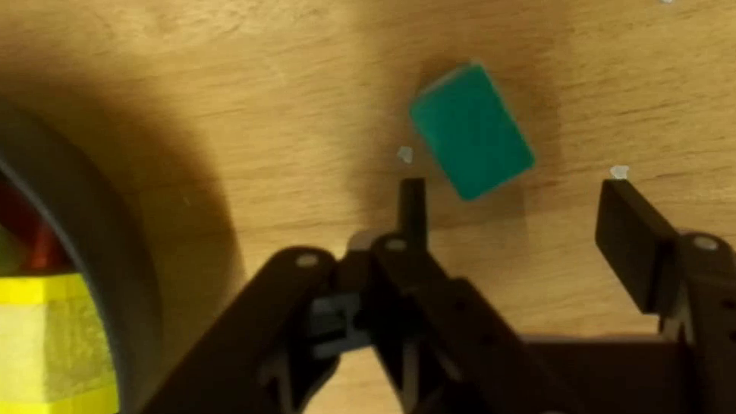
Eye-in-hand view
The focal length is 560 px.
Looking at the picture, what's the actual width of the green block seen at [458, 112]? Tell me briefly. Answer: Close to 23mm.
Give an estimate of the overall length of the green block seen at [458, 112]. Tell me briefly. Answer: About 34mm, I think.
